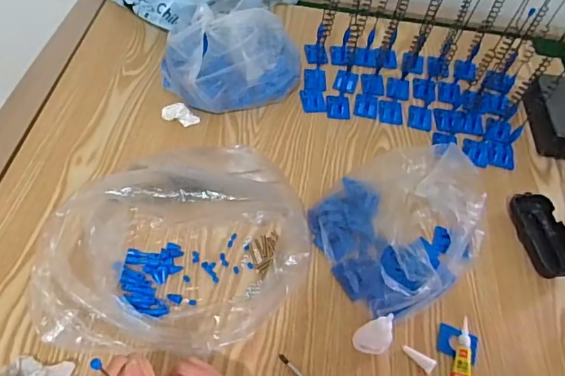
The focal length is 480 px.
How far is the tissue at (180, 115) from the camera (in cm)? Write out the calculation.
Endpoints: (162, 108), (200, 122)
True size ~ 5.5 cm
Size in pixels = sqrt((200 - 162)**2 + (122 - 108)**2) = 40 px
Depth = focal length * true size / size in pixels = 480 * 5.5 / 40 = 66.0 cm
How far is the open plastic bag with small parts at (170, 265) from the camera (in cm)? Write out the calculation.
Endpoints: (36, 253), (310, 251)
True size ~ 28.6 cm
Size in pixels = sqrt((310 - 36)**2 + (253 - 251)**2) = 274 px
Depth = focal length * true size / size in pixels = 480 * 28.6 / 274 = 50.1 cm
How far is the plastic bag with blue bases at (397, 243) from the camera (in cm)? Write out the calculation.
Endpoints: (332, 273), (481, 178)
True size ~ 20.8 cm
Size in pixels = sqrt((481 - 332)**2 + (273 - 178)**2) = 177 px
Depth = focal length * true size / size in pixels = 480 * 20.8 / 177 = 56.4 cm
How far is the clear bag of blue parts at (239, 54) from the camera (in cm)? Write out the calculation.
Endpoints: (161, 60), (300, 60)
True size ~ 19.8 cm
Size in pixels = 300 - 161 = 139 px
Depth = focal length * true size / size in pixels = 480 * 19.8 / 139 = 68.4 cm
